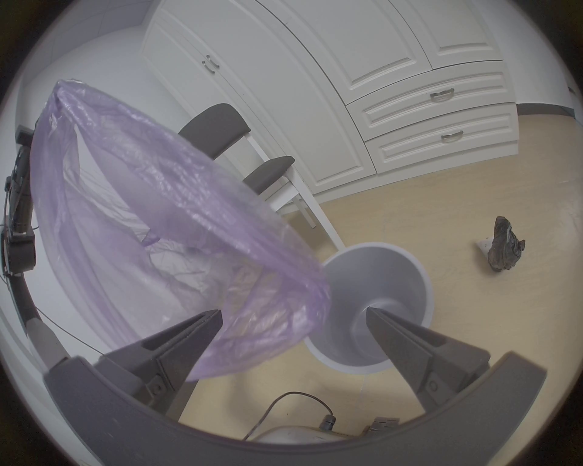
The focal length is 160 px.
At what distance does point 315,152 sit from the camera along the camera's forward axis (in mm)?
759

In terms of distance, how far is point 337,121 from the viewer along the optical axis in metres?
0.600

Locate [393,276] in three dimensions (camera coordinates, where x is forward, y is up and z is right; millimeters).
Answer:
(287, -90, 212)

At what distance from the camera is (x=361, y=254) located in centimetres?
30.6

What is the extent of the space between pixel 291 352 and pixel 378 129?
0.934 meters

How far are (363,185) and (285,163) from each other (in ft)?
2.064

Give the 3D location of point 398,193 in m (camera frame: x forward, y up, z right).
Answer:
(0.656, 0.193, 0.509)

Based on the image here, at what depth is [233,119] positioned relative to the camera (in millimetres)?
551

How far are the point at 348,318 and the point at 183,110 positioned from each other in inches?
57.16

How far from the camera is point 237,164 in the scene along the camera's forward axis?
3.281ft

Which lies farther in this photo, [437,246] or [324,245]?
[324,245]

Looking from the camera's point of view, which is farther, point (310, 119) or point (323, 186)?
point (323, 186)

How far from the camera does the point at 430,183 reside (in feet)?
1.819

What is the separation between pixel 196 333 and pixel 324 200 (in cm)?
100.1

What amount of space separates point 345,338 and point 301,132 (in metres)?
0.852

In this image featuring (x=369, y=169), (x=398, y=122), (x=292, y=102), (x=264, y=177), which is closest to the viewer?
(x=264, y=177)

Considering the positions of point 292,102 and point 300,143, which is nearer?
point 292,102

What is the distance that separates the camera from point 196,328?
0.064 meters

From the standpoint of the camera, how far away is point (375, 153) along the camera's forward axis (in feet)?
2.117

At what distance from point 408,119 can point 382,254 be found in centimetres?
61.5

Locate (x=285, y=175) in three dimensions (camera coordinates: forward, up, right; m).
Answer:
(0.371, 0.140, -0.015)

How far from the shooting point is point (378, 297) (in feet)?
1.280

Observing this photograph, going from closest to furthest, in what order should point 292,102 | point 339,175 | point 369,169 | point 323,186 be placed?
point 292,102
point 369,169
point 339,175
point 323,186
